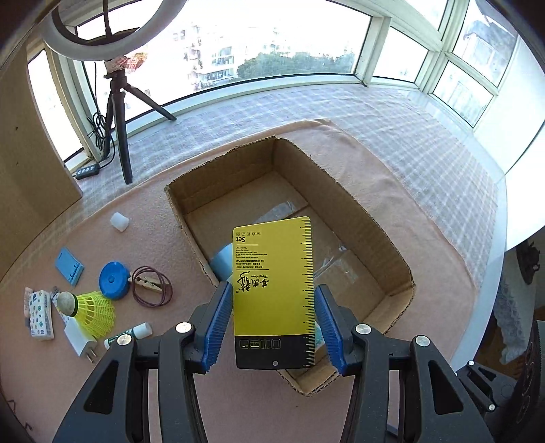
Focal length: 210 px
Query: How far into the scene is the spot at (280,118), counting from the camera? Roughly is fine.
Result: 44 cm
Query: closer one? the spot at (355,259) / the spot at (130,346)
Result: The spot at (130,346)
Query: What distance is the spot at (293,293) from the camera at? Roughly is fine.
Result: 12 cm
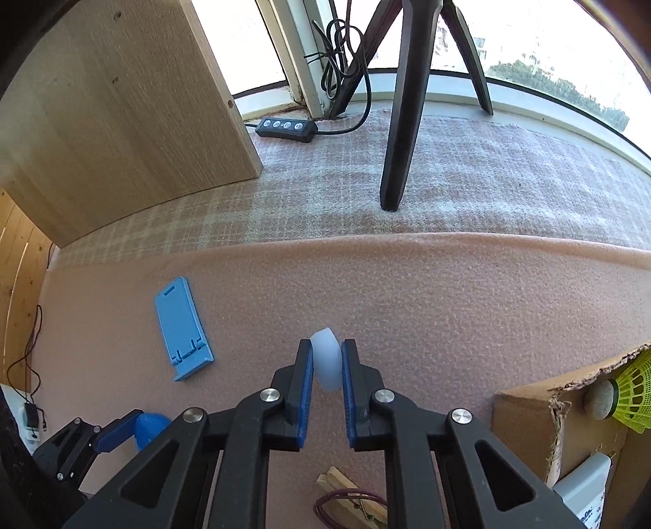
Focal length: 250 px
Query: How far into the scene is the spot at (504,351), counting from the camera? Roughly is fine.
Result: 12 cm
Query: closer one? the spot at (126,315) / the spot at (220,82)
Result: The spot at (220,82)
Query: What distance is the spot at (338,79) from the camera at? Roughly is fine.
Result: 16 cm
